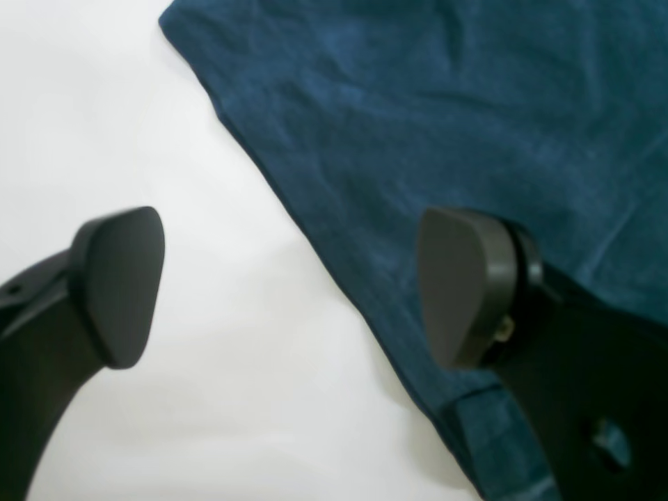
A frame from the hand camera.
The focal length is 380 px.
**Distance of the surface at (x=405, y=151) from the lens? Answer in cm. Tell me briefly.**
The camera is 14.2 cm from the surface at (x=405, y=151).

**depth from camera for the surface at (x=159, y=300)
Answer in cm. Tell me briefly.**
Estimated at 19.3 cm.

**distance camera the surface at (x=236, y=49)
Answer in cm. Tell me briefly.**
I'd estimate 14.5 cm.

